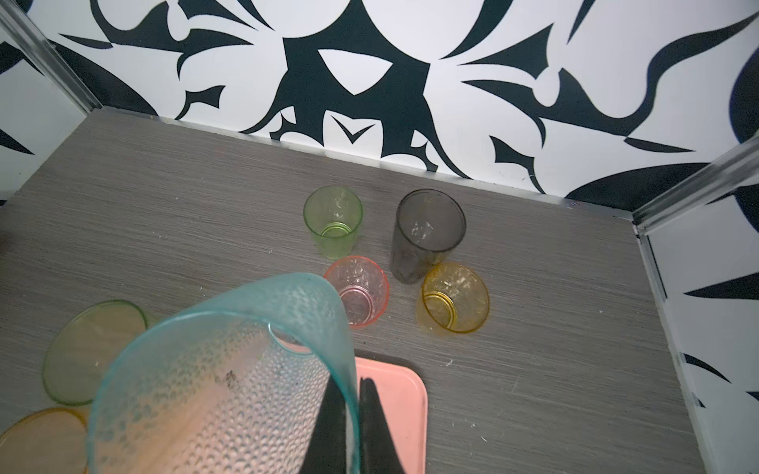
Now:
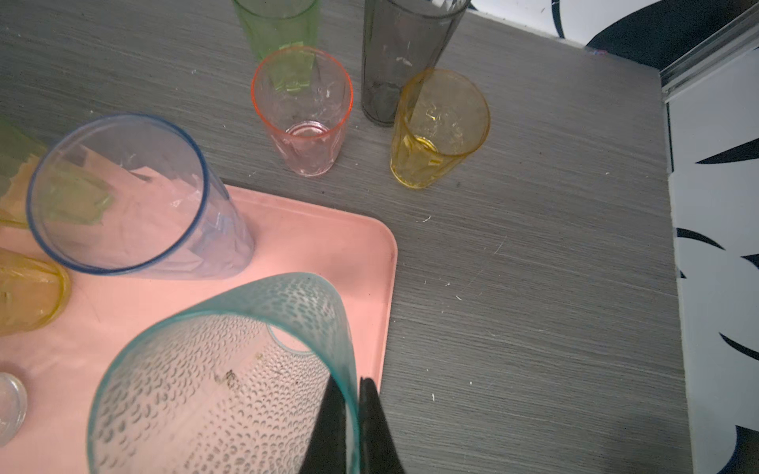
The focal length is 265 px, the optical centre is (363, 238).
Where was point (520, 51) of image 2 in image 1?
[509, 211]
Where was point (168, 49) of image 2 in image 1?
[254, 237]
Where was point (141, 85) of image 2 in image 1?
[235, 265]
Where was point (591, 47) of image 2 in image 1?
[568, 200]
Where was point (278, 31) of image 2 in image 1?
[336, 241]
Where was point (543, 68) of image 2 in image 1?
[531, 223]
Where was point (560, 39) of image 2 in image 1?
[541, 196]
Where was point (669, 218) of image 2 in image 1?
[667, 351]
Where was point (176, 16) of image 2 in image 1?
[260, 212]
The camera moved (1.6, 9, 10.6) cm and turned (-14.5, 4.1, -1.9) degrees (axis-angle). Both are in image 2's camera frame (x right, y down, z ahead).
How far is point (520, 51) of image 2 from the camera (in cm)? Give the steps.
Match in image 1: (509, 211)
Lens distortion: small, but non-square pixels can throw off triangulation
Estimated depth ≈ 38.4 cm
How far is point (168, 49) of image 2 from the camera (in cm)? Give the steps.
Match in image 1: (254, 237)
Lens distortion: small, but non-square pixels can throw off triangulation
Estimated depth ≈ 31.3 cm
